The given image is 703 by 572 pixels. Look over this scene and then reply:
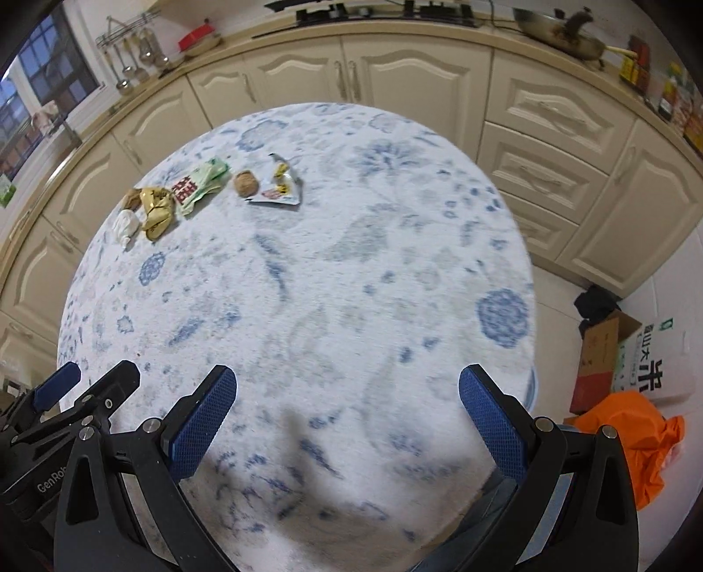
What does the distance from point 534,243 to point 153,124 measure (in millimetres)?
1595

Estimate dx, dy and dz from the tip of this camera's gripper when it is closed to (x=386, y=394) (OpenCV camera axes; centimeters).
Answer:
(2.2, 2.3, 1.5)

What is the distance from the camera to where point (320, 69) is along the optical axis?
622mm

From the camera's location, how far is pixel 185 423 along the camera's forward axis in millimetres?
66

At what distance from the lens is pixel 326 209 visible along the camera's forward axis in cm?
21.7

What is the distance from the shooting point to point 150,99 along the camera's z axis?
0.697 m

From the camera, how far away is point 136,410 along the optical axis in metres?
0.157

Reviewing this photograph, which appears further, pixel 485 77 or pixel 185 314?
pixel 485 77

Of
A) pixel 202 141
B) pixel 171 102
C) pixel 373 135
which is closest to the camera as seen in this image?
pixel 373 135

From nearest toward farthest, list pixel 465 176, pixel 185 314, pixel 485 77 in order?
pixel 185 314, pixel 465 176, pixel 485 77

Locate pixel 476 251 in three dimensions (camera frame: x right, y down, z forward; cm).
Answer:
(9.4, -2.7, 17.6)

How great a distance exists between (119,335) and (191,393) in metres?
0.121

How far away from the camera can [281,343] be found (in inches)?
6.62

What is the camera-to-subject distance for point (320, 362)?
0.159 metres

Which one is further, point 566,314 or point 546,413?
point 566,314

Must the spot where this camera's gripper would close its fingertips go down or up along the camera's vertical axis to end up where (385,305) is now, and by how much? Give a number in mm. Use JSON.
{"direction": "up", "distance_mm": 27}

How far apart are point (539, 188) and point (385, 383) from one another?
811mm

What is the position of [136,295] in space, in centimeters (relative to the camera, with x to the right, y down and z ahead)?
(-20.9, 0.6, 21.3)

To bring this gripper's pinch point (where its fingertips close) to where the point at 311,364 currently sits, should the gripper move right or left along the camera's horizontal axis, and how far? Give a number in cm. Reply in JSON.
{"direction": "left", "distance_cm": 2.1}

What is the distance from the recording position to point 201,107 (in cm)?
94.5

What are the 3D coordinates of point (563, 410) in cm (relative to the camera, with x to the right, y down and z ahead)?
(76.0, 42.0, 64.1)

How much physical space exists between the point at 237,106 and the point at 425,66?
78.6 centimetres

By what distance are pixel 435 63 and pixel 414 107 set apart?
0.164 meters

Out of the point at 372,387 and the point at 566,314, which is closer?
the point at 372,387

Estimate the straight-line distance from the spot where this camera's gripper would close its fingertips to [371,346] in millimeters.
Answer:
33

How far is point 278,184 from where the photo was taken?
0.783 ft
